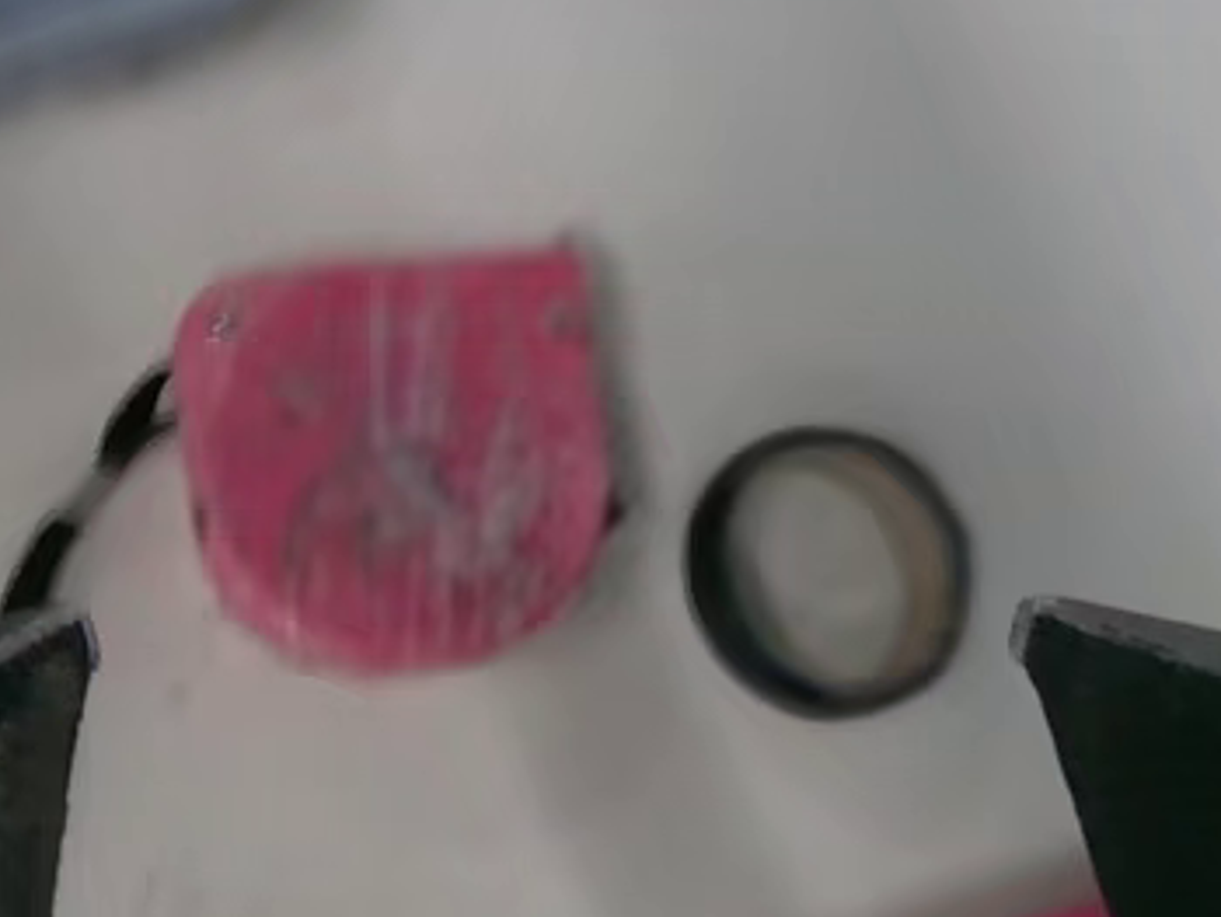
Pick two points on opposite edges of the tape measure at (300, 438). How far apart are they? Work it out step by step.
True size ~ 5.7 cm
Endpoints: (287, 267), (319, 670)
Apparent size = sqrt((319 - 287)**2 + (670 - 267)**2) = 404 px
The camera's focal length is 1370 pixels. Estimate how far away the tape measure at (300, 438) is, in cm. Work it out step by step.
Distance from the camera = focal length * true size / apparent size = 1370 * 5.7 / 404 = 19.3 cm
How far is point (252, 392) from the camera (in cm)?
18.5
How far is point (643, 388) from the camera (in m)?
0.205
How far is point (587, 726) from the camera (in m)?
0.193
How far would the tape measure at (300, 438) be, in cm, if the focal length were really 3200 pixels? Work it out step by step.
Distance from the camera = focal length * true size / apparent size = 3200 * 5.7 / 404 = 45.1 cm
